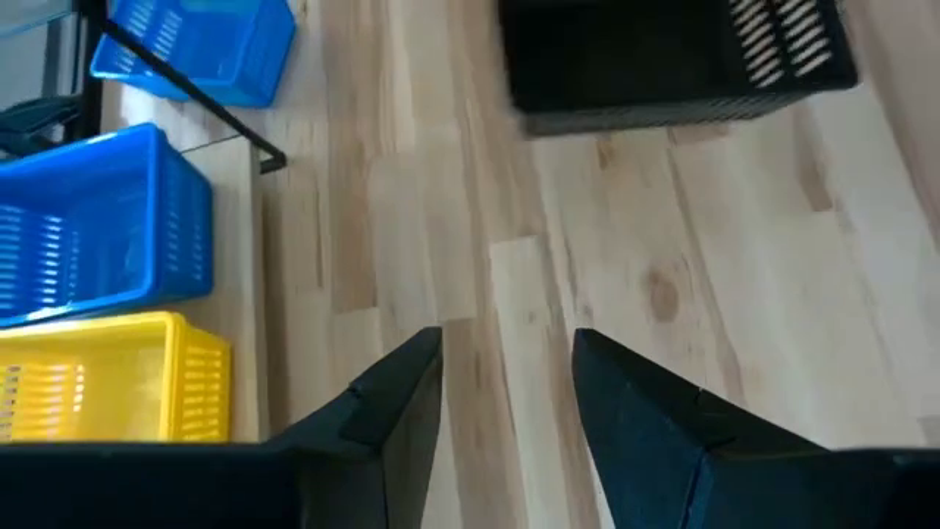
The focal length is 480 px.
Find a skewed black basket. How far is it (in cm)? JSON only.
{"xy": [622, 63], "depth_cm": 34.4}
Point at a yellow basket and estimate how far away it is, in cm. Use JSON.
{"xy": [109, 379], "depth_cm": 33.8}
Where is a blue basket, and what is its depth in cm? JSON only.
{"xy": [106, 199], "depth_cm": 35.7}
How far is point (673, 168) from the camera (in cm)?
32.2
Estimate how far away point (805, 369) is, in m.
0.280
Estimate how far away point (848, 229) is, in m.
0.289
